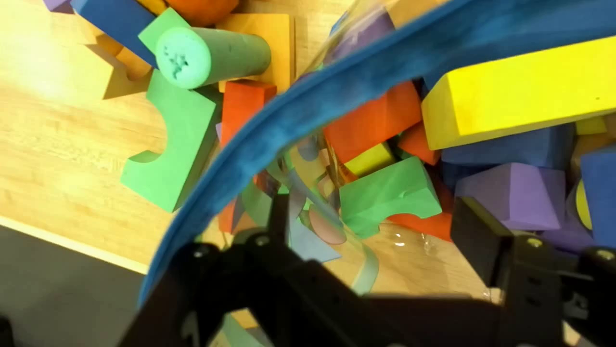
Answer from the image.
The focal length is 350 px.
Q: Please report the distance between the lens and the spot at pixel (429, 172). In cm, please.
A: 30.6 centimeters.
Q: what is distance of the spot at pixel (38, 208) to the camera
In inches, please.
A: 20.7 inches.
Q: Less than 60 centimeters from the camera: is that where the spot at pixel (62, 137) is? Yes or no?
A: Yes.
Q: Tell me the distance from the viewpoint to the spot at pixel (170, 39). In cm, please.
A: 22.1 centimeters.
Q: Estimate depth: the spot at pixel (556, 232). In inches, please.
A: 9.6 inches.
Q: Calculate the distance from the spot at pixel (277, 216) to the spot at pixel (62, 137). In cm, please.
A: 46.2 centimeters.
